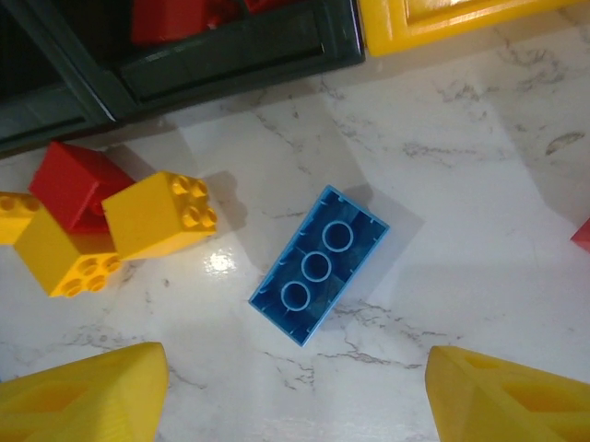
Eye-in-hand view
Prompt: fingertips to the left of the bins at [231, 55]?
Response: no

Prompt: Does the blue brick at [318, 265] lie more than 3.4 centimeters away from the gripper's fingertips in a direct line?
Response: yes

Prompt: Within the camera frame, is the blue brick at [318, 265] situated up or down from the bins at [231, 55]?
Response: down

